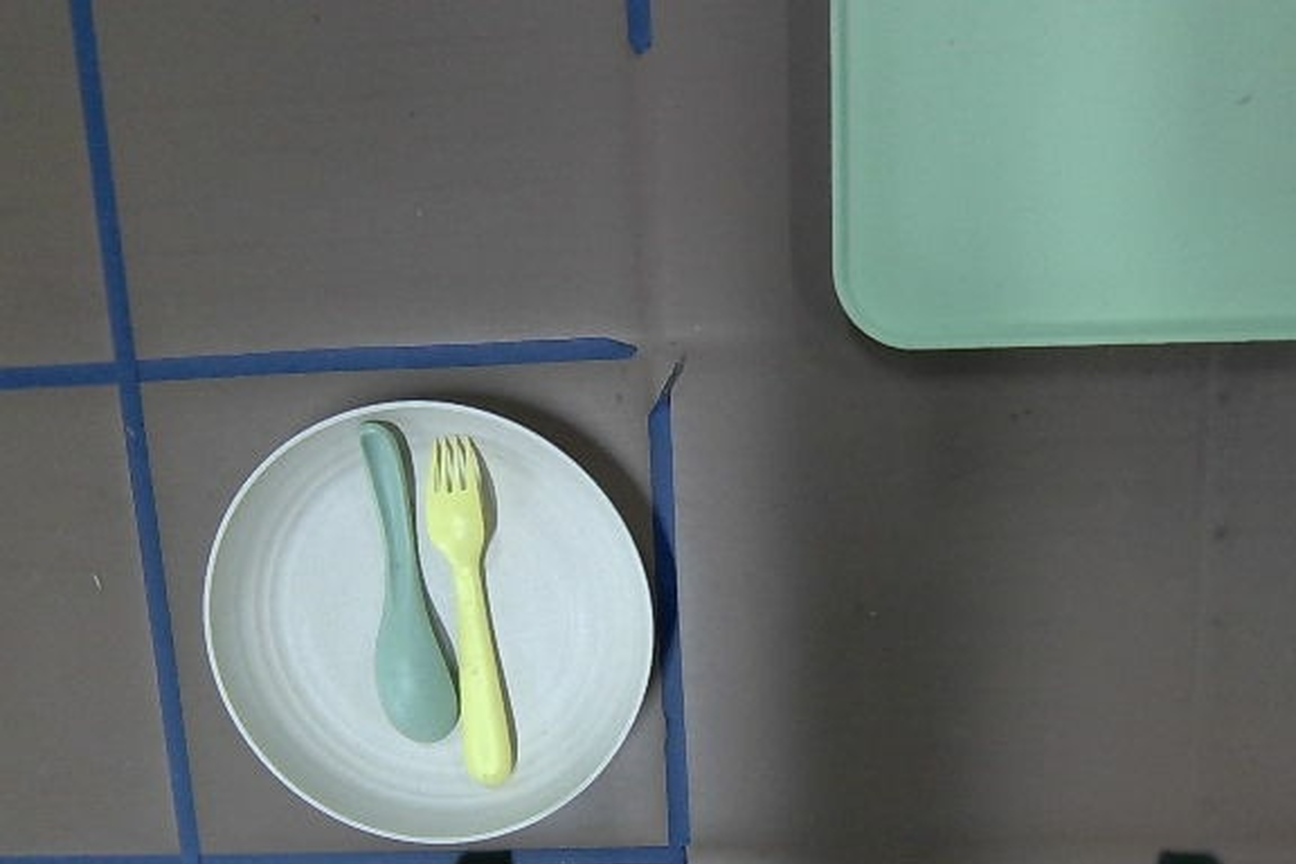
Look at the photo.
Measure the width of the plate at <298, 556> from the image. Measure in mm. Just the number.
202

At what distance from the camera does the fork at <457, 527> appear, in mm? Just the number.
463

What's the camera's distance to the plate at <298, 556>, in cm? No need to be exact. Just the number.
48

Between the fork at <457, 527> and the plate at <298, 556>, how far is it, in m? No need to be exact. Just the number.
0.08

